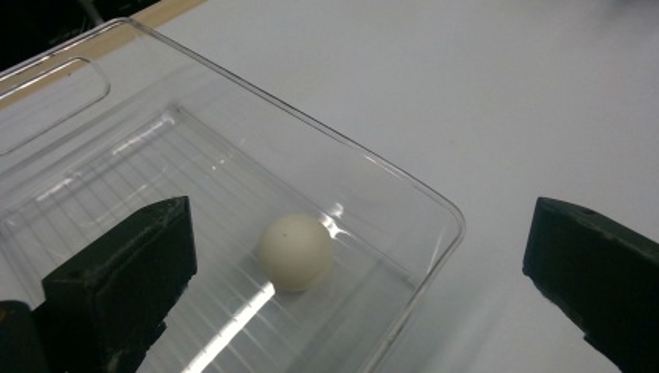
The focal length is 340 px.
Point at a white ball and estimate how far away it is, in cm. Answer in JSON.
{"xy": [296, 249], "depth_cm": 17.6}
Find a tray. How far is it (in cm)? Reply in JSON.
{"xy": [139, 128], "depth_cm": 28.6}
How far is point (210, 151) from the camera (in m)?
0.26
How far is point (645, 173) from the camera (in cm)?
22.7
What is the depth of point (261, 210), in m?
0.23
